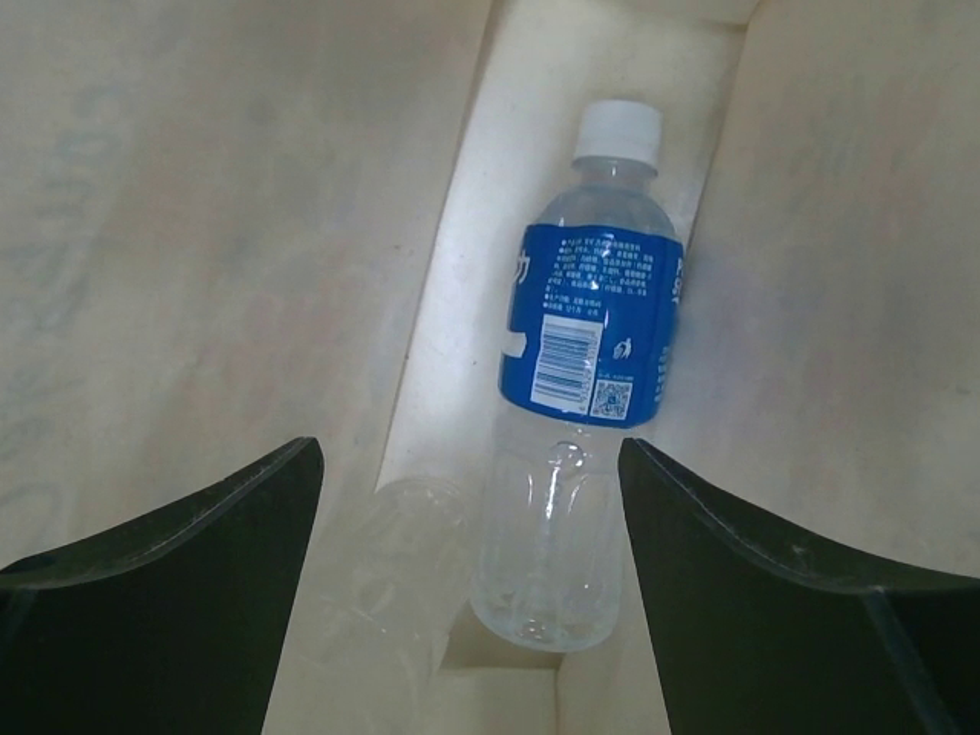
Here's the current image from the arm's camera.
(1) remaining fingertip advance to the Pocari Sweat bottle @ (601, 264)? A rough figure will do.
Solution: ~8 centimeters
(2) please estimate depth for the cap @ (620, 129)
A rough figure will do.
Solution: ~21 centimeters
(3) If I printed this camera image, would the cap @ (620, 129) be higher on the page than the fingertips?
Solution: yes
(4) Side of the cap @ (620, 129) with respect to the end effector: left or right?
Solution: right
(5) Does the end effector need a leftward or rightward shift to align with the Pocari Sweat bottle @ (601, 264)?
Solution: right
